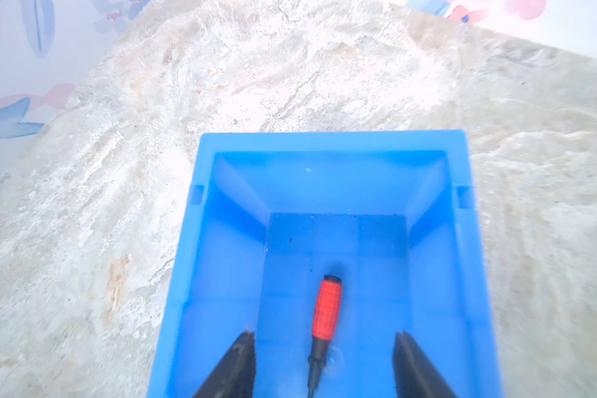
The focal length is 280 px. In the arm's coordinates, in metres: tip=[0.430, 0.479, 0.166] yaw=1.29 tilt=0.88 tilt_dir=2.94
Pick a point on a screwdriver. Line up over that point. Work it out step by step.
Screwdriver: at (330, 295)
Spot straight below the gripper: (344, 328)
Offset right in the picture ≈ -0.009 m
Offset up in the picture ≈ 0.023 m
Picture right, in the arm's axes = (cos(yaw), sin(yaw)) = (cos(1.29), sin(1.29)) = (0.277, 0.961)
Picture up, in the arm's axes = (-sin(yaw), cos(yaw)) = (-0.961, 0.277)
Move = offset right × picture right + offset up × picture up = -0.009 × (0.277, 0.961) + 0.023 × (-0.961, 0.277) = (-0.025, -0.002) m
New position = tip + move = (0.430, 0.479) + (-0.025, -0.002) = (0.405, 0.477) m
Length of the move = √((-0.025)² + (-0.002)²) = 0.025 m
Lined up already (within 0.02 m)? 0.025 ≥ 0.02, so no
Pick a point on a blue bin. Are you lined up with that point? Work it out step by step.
Blue bin: at (352, 204)
Spot straight below the gripper: (344, 328)
Offset right in the picture ≈ 0.011 m
Offset up in the picture ≈ 0.088 m
Picture right, in the arm's axes = (cos(yaw), sin(yaw)) = (cos(1.29), sin(1.29)) = (0.277, 0.961)
Picture up, in the arm's axes = (-sin(yaw), cos(yaw)) = (-0.961, 0.277)
Move = offset right × picture right + offset up × picture up = 0.011 × (0.277, 0.961) + 0.088 × (-0.961, 0.277) = (-0.082, 0.035) m
New position = tip + move = (0.430, 0.479) + (-0.082, 0.035) = (0.348, 0.514) m
Length of the move = √((-0.082)² + 0.035²) = 0.089 m
Lined up (within 0.02 m)? 0.089 ≥ 0.02, so no
